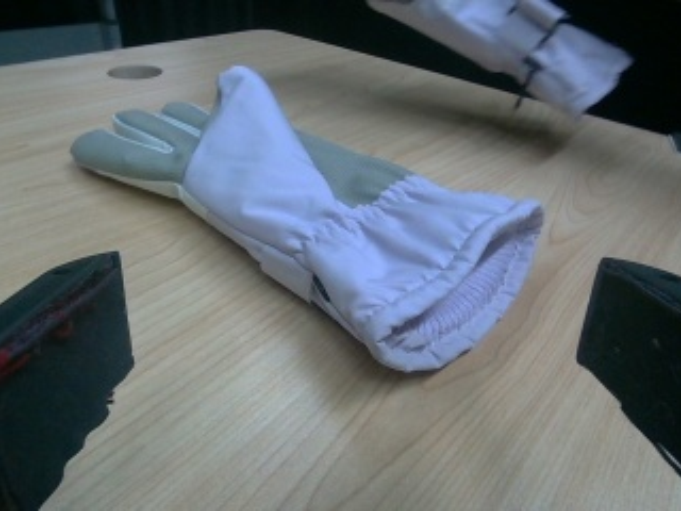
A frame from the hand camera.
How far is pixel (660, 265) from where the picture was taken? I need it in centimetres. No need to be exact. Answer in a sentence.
The distance from the camera to pixel (660, 265) is 24 centimetres.
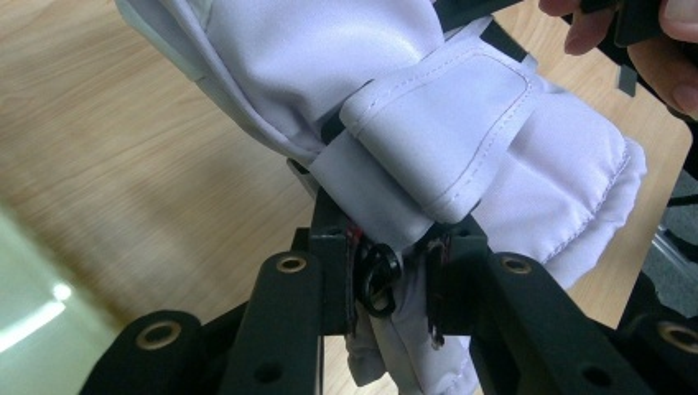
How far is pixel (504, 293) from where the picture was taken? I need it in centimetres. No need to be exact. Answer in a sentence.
The distance from the camera to pixel (504, 293) is 6 centimetres.
